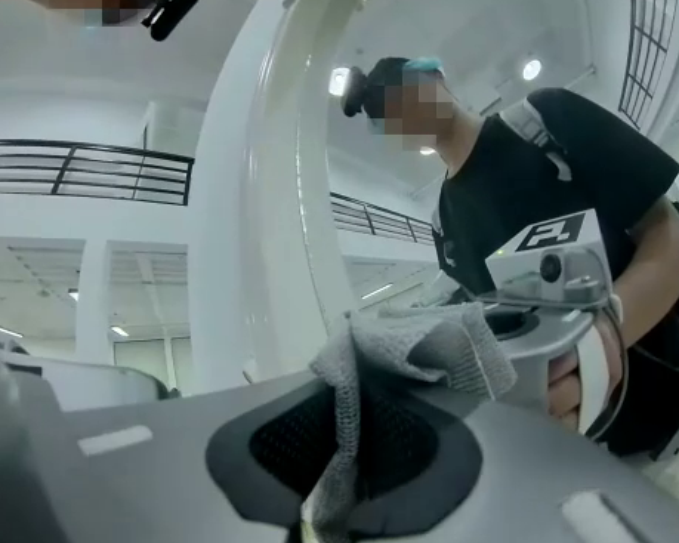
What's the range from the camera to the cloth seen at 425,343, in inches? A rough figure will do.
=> 4in
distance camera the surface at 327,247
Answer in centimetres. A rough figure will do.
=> 16cm
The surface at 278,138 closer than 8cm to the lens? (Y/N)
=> N
